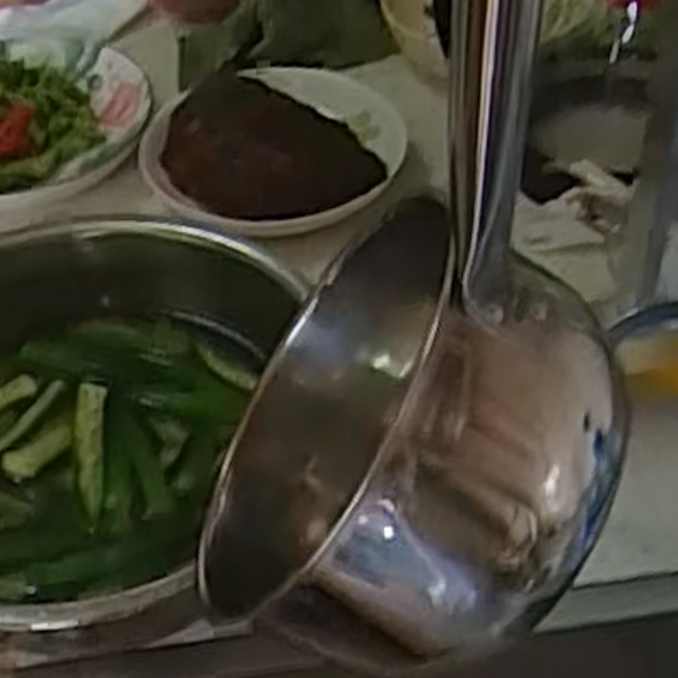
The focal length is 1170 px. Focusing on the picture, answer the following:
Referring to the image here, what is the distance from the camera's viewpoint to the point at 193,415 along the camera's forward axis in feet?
2.00

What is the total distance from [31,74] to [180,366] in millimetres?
338

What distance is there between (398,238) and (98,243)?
0.26 m

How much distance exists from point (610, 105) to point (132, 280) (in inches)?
13.12

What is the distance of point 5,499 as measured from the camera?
581 mm

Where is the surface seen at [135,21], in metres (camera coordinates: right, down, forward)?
(-0.161, -0.251, 0.931)

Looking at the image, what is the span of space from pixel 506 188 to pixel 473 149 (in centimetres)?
1.7

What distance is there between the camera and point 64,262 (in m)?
0.65

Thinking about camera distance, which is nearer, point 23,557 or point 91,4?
point 23,557

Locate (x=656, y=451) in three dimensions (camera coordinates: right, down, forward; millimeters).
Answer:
(166, 59, 618)

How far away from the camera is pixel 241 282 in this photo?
657mm

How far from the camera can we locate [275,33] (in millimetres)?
850

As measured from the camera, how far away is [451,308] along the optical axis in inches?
12.88

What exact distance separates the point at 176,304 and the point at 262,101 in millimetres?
181

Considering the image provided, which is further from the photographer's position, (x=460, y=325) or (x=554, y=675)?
(x=554, y=675)

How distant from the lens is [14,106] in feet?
2.64

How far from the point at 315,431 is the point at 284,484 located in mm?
26

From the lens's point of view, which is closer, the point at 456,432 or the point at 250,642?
the point at 456,432

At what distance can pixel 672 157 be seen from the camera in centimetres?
53.4

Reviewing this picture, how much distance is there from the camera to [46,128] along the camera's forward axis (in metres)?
0.81

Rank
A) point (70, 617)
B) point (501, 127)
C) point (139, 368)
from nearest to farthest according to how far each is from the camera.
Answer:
point (501, 127)
point (70, 617)
point (139, 368)

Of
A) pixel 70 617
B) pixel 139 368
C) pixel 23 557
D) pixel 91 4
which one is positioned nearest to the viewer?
pixel 70 617

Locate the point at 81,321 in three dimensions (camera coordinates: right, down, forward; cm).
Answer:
(-14.9, -1.0, 67.1)
